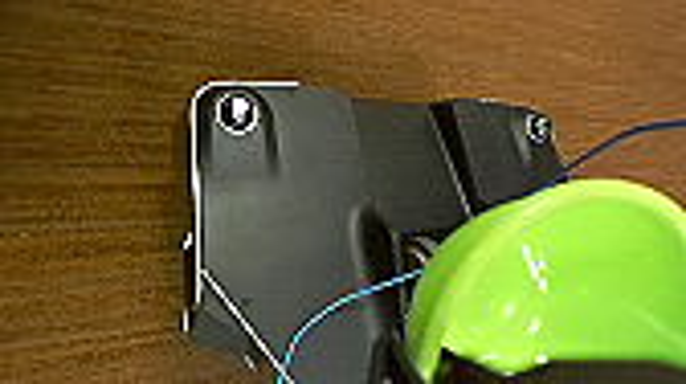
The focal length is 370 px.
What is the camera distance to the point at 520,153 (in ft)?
2.22

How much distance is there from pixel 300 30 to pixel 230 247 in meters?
0.56

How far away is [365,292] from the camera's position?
1.426 ft

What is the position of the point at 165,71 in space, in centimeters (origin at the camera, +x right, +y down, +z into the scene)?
(-33.8, -23.1, 70.8)

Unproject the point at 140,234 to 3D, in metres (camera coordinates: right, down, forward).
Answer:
(-0.314, 0.067, 0.576)

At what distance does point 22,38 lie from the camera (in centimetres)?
64.9

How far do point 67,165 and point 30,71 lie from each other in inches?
7.51

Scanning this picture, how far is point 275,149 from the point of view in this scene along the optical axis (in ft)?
1.62

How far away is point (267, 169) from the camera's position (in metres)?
0.48

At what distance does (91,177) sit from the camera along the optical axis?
2.021 ft

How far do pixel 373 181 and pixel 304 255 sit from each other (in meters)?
0.18

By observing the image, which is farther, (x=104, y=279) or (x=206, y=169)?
(x=104, y=279)

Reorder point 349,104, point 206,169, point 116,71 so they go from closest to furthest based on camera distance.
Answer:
1. point 206,169
2. point 349,104
3. point 116,71

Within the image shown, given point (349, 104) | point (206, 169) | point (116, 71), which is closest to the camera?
point (206, 169)

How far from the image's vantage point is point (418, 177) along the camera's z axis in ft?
2.02

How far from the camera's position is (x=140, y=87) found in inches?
27.43

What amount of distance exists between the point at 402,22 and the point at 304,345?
0.74 metres

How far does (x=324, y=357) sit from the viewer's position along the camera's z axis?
42.2 cm

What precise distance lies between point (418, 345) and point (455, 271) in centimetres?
4.2

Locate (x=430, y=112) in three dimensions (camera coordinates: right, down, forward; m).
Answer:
(0.165, -0.150, 0.695)

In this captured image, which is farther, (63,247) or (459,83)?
(459,83)

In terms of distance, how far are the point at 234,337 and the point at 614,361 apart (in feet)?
1.41

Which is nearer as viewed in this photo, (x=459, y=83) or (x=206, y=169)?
(x=206, y=169)
